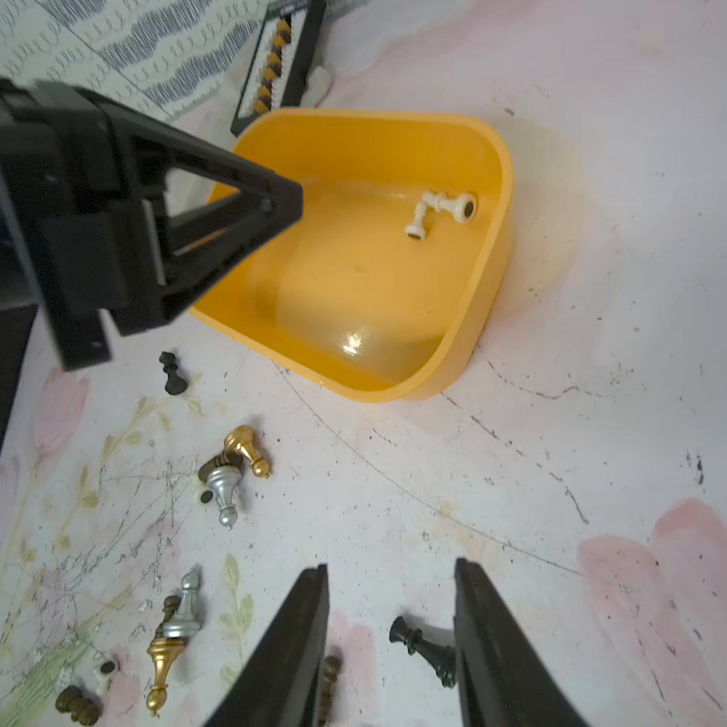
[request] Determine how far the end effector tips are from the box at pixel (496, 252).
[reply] 16.8 centimeters
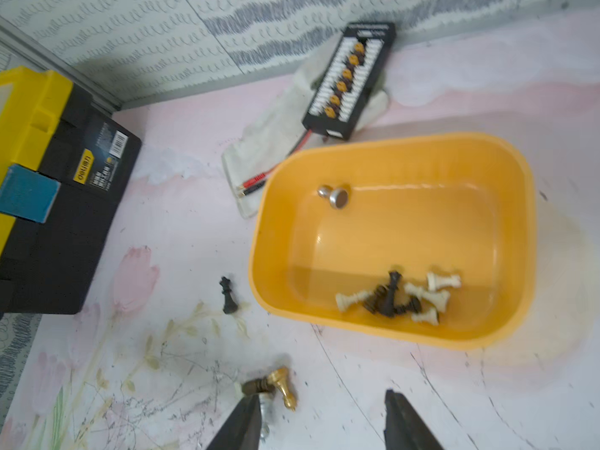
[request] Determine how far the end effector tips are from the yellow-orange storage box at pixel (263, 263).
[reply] 22.4 centimeters
